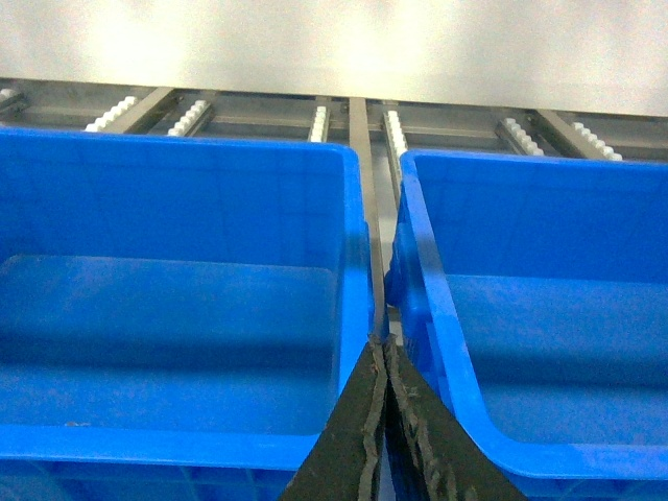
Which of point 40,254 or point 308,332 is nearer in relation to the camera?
point 308,332

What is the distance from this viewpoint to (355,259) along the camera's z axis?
0.935ft

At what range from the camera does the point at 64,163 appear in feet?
1.400

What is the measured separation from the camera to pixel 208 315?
45.1cm

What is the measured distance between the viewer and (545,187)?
0.437 metres

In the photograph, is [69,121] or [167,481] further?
[69,121]

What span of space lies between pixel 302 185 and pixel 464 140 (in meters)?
0.748

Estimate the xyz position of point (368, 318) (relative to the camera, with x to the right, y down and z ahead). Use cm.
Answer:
(1.7, 3.5, 24.4)

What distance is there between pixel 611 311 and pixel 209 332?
0.460 meters

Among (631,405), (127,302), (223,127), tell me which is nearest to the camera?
(631,405)

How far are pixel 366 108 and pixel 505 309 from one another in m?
0.709

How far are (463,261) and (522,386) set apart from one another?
0.157m

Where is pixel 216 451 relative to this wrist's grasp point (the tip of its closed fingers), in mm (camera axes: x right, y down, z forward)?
(-59, 55, 67)

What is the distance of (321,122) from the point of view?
0.942m

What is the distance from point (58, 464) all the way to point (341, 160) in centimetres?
32.0

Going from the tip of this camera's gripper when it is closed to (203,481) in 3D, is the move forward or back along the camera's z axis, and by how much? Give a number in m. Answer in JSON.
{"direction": "forward", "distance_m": 0.084}

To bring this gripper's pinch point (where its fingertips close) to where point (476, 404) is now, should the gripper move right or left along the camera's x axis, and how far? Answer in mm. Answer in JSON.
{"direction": "right", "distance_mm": 57}

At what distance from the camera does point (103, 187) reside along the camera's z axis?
444mm

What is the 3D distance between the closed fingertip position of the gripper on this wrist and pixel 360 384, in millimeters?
22

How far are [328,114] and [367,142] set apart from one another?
246mm

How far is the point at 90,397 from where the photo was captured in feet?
1.226

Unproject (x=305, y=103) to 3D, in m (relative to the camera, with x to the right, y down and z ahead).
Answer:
(-0.085, -0.389, 1.034)

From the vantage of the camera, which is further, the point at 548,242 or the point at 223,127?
the point at 223,127

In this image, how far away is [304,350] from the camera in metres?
0.422

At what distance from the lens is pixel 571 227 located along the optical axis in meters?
0.470

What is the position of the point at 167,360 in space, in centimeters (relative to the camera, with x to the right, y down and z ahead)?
(-16.9, 10.0, 40.8)

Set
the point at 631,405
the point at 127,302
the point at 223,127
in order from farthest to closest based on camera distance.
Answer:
the point at 223,127 > the point at 127,302 > the point at 631,405
